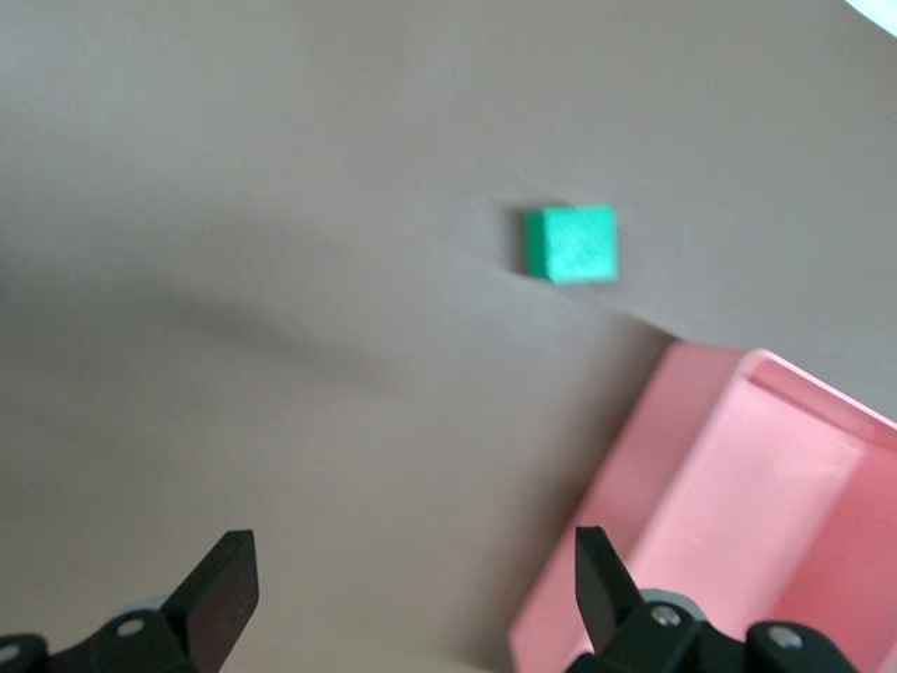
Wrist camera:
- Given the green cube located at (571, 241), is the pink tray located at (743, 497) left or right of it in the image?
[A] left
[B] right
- B
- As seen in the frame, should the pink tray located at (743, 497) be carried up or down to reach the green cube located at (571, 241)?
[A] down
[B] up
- B
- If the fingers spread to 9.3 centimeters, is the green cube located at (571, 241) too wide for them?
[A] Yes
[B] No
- B
